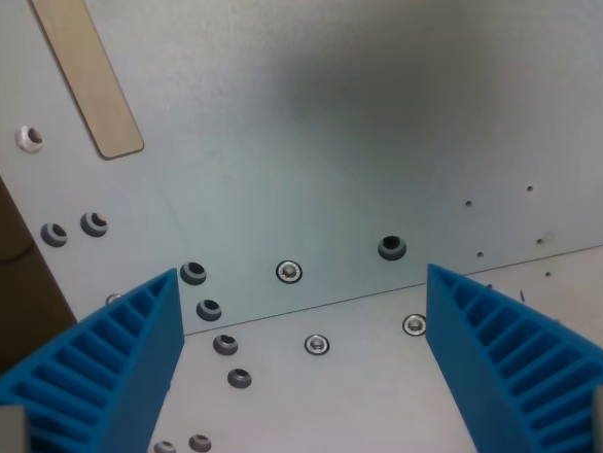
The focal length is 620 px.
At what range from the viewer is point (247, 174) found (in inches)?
17.15

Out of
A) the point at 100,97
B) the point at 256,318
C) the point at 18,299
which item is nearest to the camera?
the point at 100,97

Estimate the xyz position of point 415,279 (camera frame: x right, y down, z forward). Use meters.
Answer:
(0.085, 0.040, 0.464)

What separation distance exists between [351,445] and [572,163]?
11.89 inches

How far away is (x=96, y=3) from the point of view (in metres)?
0.390

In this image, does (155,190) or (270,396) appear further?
(270,396)

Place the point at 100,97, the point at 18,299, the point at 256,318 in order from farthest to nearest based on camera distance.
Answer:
the point at 18,299 > the point at 256,318 > the point at 100,97

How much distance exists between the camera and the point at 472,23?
37.9cm

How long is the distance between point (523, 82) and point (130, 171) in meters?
0.268

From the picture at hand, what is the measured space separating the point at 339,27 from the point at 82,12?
0.524ft

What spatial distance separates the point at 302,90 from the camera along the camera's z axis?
0.405 metres

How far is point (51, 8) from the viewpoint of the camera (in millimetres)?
393

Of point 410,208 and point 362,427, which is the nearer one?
point 410,208

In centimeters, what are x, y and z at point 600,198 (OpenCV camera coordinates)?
(20.0, -1.9, 42.3)

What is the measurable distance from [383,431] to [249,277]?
0.617ft

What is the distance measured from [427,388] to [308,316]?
11.9 cm

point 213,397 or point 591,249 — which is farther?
point 213,397

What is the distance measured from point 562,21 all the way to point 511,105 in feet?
0.182

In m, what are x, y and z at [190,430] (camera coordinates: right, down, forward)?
(-0.099, 0.184, 0.558)

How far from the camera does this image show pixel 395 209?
0.439 metres

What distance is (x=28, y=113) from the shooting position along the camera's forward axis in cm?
42.6

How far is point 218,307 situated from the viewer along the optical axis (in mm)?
490

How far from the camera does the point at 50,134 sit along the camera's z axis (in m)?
0.432
